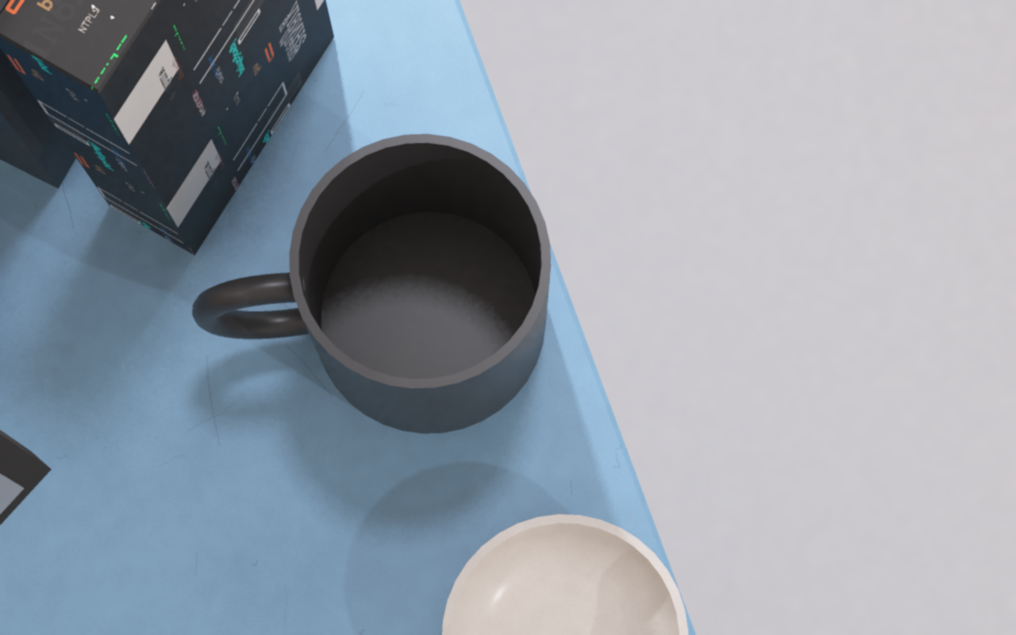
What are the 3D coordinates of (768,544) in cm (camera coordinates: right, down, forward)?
(19.5, 17.0, 161.5)

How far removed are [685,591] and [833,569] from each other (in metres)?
0.112

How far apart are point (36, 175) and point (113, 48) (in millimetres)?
195

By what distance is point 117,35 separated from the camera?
59.9 cm

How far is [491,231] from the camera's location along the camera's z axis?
0.779 meters

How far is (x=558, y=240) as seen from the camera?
1664 mm

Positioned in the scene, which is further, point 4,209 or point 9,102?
point 4,209

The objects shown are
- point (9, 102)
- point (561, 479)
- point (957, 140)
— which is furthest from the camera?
point (957, 140)

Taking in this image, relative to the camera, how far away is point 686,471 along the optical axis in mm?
1626

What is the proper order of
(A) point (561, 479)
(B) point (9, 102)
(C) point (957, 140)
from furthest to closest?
(C) point (957, 140) → (A) point (561, 479) → (B) point (9, 102)

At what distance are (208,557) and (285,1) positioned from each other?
0.197m

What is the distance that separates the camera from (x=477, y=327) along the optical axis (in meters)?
0.772

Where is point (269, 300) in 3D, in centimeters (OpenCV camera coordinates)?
(-7.7, -0.6, 69.8)

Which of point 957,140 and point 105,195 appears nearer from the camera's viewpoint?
point 105,195

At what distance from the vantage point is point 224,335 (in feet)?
2.421

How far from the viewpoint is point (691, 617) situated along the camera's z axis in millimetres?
1603

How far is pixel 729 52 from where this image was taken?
1696mm

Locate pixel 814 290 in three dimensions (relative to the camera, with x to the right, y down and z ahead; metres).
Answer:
(0.236, -0.020, 1.656)

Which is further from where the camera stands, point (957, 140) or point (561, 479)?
point (957, 140)

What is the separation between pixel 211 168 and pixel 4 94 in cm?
8.0

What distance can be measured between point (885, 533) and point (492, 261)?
0.907 m

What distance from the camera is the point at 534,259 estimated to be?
2.410ft

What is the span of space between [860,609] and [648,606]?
0.894m
